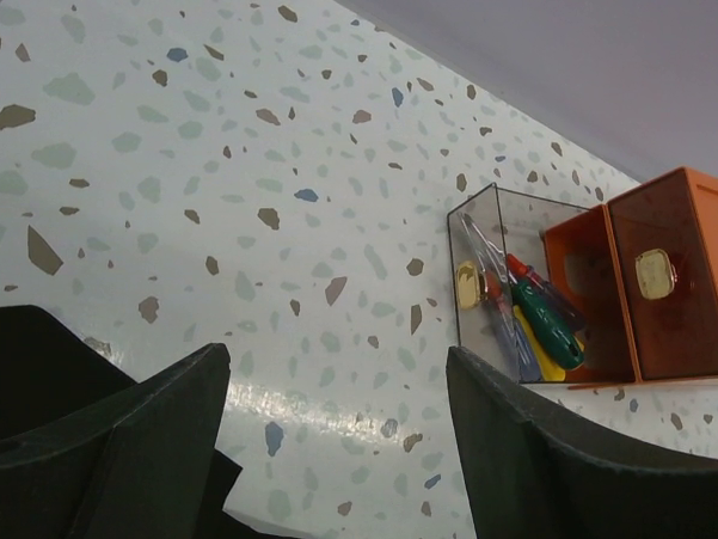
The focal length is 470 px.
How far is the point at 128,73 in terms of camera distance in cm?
33.8

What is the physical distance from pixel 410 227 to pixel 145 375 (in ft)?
0.790

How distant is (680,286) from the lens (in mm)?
353

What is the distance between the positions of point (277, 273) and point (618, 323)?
0.322m

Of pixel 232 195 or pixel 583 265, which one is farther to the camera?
pixel 583 265

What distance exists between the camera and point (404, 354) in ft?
1.219

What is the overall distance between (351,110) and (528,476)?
38.9 centimetres

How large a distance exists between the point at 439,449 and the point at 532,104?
419 millimetres

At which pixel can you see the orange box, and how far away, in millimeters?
(672, 287), 347 millimeters

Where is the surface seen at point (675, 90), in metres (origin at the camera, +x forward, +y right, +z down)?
(0.510, 0.349, -0.198)

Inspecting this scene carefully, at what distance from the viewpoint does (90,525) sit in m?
0.071

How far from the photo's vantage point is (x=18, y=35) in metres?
0.312

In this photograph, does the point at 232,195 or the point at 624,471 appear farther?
the point at 232,195

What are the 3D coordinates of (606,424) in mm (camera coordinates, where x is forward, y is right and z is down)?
(450, 244, 153)

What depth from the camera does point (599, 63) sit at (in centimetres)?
49.8

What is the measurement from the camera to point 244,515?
11.24 inches

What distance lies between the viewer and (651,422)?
0.481 metres

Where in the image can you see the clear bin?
(485, 226)

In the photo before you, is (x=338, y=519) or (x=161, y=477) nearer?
(x=161, y=477)
